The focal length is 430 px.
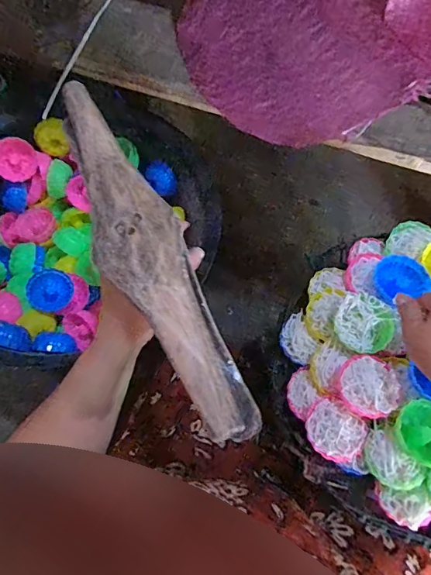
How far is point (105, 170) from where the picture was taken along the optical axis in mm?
335

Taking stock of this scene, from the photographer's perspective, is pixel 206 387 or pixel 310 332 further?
pixel 310 332

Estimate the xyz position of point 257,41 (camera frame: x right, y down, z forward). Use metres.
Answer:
(0.056, -0.324, 0.567)

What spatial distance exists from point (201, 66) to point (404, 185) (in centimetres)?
63.5

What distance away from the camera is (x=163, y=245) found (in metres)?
0.30

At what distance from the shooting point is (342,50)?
544 millimetres

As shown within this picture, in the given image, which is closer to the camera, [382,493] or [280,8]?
[382,493]

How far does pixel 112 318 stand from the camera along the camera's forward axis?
1.169ft

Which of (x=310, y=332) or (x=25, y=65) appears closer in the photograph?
(x=310, y=332)

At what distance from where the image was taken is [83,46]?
573 millimetres

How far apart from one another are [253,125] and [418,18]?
247 mm

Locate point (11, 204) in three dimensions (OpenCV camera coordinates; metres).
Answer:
(-0.322, -0.131, 0.679)

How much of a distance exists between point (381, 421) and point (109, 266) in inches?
12.26

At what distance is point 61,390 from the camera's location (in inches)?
15.74

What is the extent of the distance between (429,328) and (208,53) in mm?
449

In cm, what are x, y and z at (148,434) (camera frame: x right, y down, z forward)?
(-9.8, 21.5, 63.0)

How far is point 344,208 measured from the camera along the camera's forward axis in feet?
3.41

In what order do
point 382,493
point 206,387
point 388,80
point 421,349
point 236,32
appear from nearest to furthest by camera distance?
point 206,387, point 421,349, point 382,493, point 388,80, point 236,32

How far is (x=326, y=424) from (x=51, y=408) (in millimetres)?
264

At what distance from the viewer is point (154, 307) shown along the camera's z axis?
0.29 m

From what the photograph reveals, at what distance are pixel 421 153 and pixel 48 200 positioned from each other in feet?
1.80

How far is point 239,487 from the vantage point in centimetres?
48.1

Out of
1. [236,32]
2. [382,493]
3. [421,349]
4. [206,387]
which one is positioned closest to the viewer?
[206,387]
